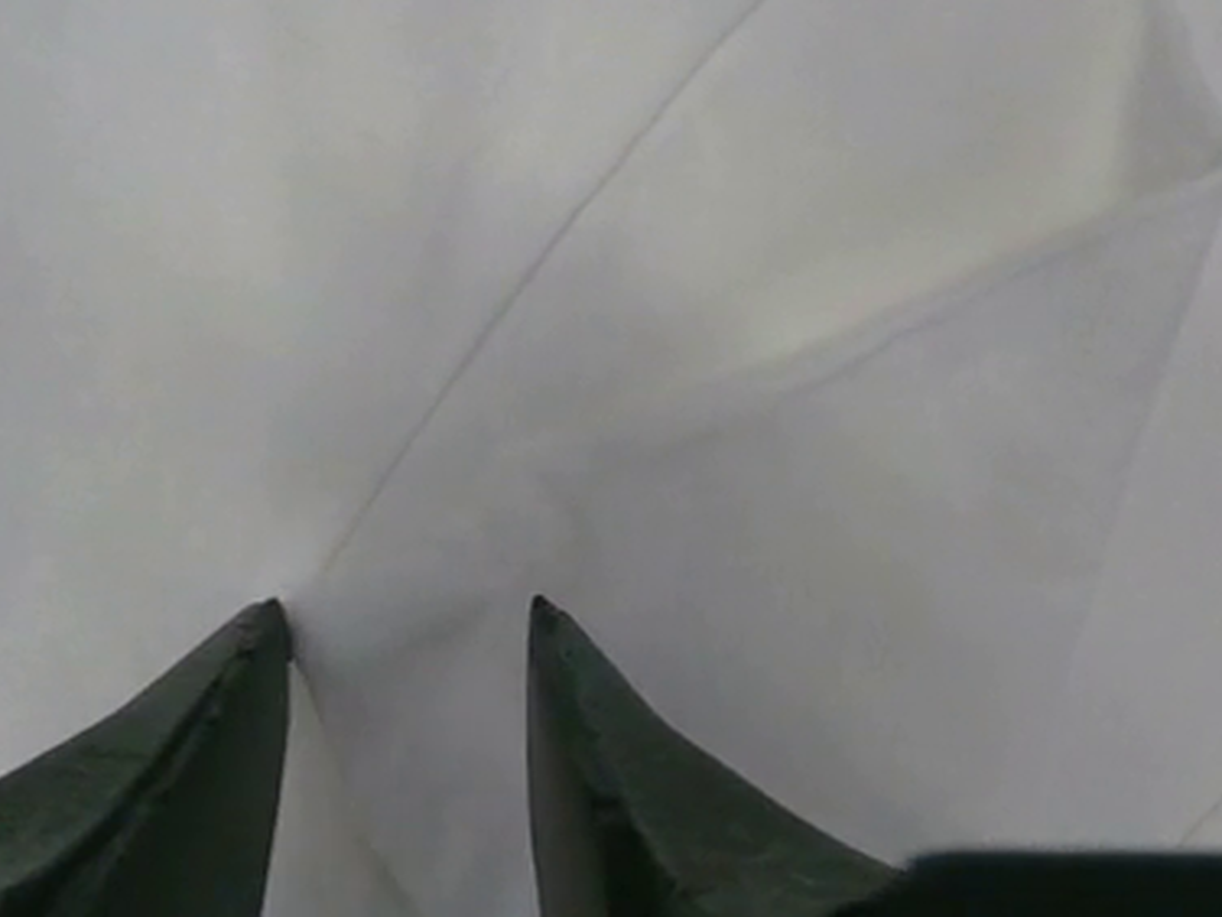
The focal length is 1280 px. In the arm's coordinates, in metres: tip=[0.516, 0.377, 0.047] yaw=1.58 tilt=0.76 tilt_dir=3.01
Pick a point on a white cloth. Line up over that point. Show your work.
White cloth: at (391, 167)
Spot straight below the gripper: (390, 602)
Gap right in the image ≈ 0.001 m
Gap up in the image ≈ 0.056 m
Image right, in the arm's axes = (cos(yaw), sin(yaw)) = (cos(1.58), sin(1.58)) = (-0.009, 1.000)
Image up, in the arm's axes = (-sin(yaw), cos(yaw)) = (-1.000, -0.009)
Move = gap right × image right + gap up × image up = 0.001 × (-0.009, 1.000) + 0.056 × (-1.000, -0.009) = (-0.056, 0.000) m
Target = tip + move = (0.516, 0.377) + (-0.056, 0.000) = (0.460, 0.377) m
Length of the move = √((-0.056)² + 0.000²) = 0.056 m
Lined up to begin with (within 0.02 m)? 0.056 ≥ 0.02, so no
